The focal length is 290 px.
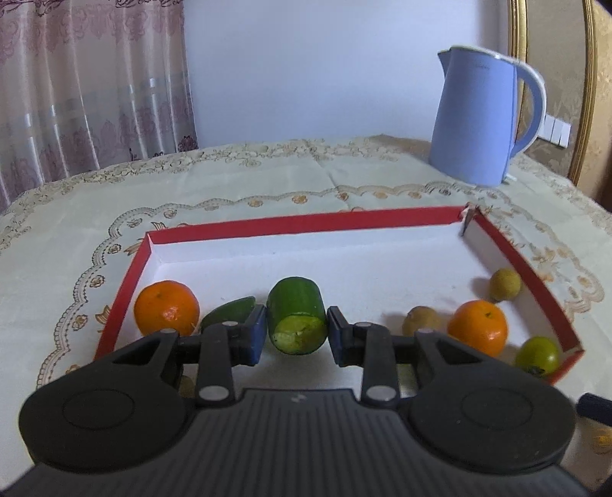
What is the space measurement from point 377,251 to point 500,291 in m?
0.115

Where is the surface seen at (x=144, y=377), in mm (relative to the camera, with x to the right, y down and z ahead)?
(-40, 35, 61)

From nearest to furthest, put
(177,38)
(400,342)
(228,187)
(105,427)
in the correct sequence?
(105,427)
(400,342)
(228,187)
(177,38)

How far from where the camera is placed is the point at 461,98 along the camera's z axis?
354 millimetres

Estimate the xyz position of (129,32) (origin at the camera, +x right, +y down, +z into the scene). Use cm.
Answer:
(-61.0, -75.6, 67.4)

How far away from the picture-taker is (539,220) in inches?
12.14

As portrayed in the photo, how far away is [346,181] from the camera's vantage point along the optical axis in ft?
1.248

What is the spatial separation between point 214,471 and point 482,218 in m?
0.289

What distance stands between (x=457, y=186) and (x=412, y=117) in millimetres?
674

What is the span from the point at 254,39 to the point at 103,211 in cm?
89.1

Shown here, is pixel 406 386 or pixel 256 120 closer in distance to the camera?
pixel 406 386

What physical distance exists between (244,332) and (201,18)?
1228 mm

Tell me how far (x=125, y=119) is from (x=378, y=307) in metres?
1.014

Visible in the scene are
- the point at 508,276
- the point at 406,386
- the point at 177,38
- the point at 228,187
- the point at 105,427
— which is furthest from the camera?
the point at 177,38

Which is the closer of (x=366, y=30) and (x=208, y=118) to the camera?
(x=366, y=30)

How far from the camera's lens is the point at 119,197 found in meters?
0.356

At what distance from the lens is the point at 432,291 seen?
210mm

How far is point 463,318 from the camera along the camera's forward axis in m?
0.151

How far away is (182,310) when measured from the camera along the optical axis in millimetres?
164

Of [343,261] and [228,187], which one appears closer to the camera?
[343,261]

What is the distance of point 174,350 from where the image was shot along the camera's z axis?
0.082 meters

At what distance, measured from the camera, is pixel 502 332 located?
0.456 feet

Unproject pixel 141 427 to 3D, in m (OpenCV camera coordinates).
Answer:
(-0.033, 0.039, 0.043)
